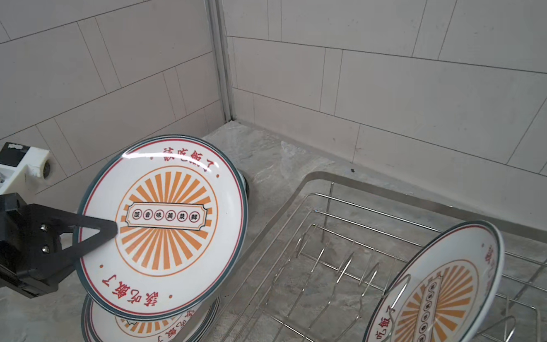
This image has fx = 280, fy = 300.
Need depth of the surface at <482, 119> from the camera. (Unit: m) Around 0.500 metres.
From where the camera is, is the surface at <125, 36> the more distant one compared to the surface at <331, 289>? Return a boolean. True
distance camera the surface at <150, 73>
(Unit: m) About 0.678 metres.
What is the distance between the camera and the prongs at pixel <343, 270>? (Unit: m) Around 0.419 metres.
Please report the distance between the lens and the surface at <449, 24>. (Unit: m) Close to 0.483 metres.
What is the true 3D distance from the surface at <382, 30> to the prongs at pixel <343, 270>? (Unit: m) Around 0.379 metres, point to point.
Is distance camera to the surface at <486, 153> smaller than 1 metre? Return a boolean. True
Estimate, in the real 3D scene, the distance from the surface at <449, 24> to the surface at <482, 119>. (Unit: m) Best guess: 0.140 metres.
